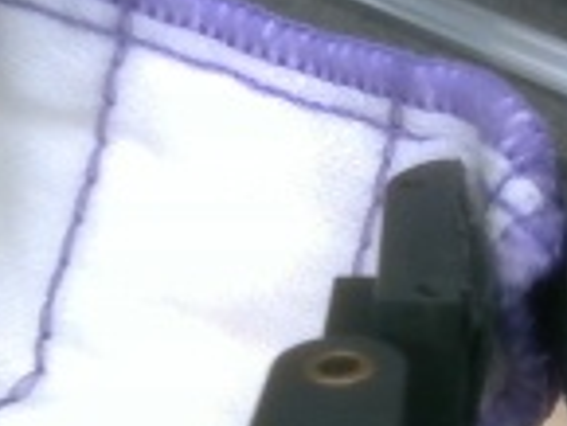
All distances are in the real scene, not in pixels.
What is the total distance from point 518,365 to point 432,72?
0.04m

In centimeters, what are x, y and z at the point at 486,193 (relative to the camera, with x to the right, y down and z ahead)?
(2.2, -0.2, 9.1)

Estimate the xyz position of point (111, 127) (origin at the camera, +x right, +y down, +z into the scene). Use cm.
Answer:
(-2.2, -1.2, 12.0)

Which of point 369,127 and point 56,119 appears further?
point 56,119

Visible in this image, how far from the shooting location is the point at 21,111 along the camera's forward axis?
0.407 ft

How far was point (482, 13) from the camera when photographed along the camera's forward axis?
1246 millimetres

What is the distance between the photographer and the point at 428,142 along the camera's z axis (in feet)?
0.32

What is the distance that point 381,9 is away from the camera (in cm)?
128.4

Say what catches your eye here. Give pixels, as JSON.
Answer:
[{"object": "cloth", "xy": [166, 216]}]

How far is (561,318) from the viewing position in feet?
0.28

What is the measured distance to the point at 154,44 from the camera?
0.386 feet

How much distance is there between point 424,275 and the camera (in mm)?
77

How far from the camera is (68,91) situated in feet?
0.40

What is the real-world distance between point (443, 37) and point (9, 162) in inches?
46.10

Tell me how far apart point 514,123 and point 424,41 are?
1.19 metres
